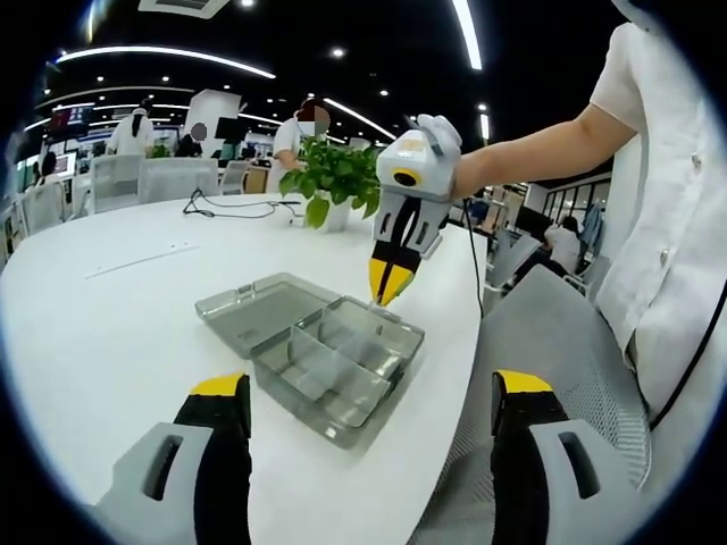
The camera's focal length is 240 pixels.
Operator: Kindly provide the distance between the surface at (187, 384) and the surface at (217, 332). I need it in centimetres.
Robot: 6.7
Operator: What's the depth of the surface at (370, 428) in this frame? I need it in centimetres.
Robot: 18.5
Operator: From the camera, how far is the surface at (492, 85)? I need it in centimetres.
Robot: 249.5
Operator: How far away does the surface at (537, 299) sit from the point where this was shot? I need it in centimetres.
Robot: 30.4
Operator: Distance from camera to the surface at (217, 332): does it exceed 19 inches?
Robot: No
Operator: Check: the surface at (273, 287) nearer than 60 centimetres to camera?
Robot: Yes
